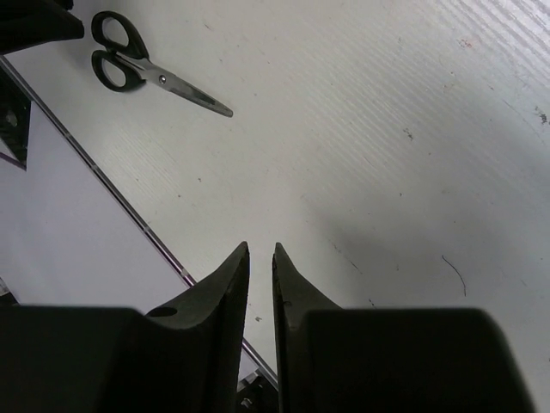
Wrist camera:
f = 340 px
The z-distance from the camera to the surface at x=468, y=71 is 17.0 centimeters.
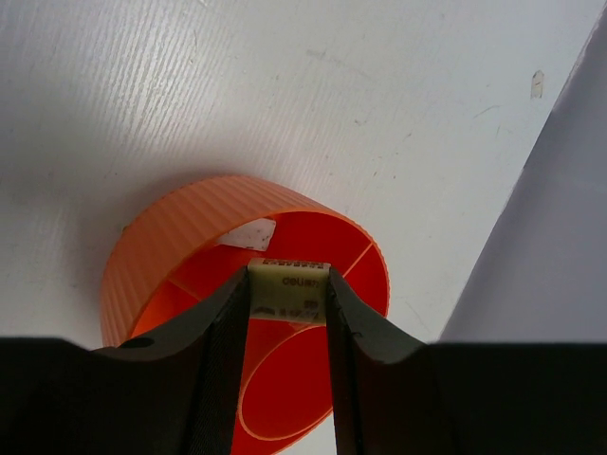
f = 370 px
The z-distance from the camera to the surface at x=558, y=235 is 41.9 centimeters.
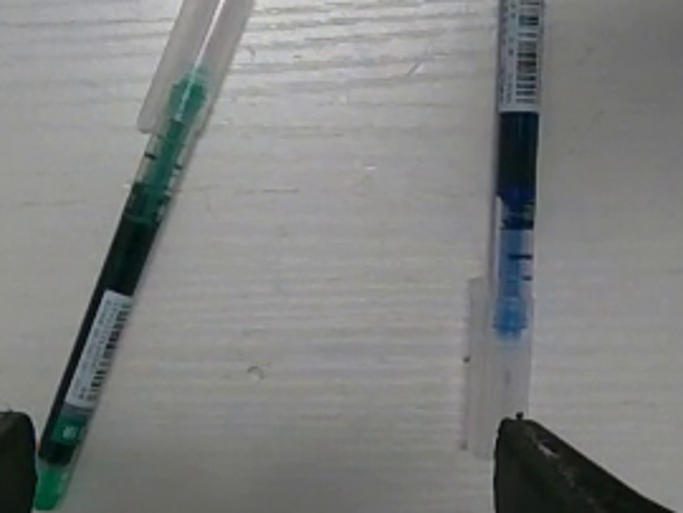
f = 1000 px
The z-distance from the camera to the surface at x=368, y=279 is 24.9 centimeters.
